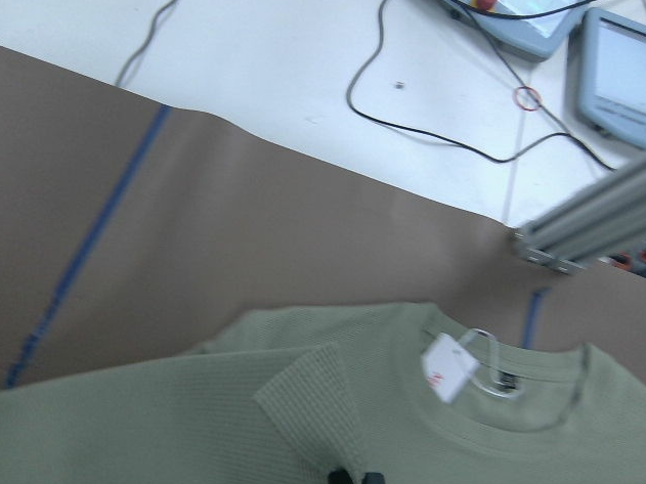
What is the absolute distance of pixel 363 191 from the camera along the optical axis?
44.8 cm

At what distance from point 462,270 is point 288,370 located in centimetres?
29.5

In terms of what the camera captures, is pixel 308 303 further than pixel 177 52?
No

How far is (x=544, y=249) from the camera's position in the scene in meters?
0.45

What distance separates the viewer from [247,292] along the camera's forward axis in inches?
15.64

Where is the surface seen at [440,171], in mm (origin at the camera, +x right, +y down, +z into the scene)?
(139, -83, 561)

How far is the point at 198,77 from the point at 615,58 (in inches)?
23.39

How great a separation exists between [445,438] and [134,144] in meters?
0.37

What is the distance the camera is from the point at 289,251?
1.365 ft

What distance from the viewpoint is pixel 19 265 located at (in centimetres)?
37.3

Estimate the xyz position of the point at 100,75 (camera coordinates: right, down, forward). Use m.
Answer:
(-0.237, -0.178, 0.508)

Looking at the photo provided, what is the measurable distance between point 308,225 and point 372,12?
14.87 inches

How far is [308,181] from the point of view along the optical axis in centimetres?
44.2

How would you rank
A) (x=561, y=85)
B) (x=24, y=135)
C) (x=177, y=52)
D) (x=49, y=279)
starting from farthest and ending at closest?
1. (x=561, y=85)
2. (x=177, y=52)
3. (x=24, y=135)
4. (x=49, y=279)

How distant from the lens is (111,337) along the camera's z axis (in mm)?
366

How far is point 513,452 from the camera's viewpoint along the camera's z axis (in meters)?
0.39

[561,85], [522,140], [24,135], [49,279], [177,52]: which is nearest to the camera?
[49,279]

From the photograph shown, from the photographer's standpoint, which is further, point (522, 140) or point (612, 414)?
point (522, 140)

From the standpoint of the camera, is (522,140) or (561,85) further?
(561,85)

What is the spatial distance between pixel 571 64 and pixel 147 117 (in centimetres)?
59.8

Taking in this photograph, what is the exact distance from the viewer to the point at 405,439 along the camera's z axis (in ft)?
1.23

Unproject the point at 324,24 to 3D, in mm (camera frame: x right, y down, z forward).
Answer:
(1, -283, 620)

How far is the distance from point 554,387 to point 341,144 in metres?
0.33
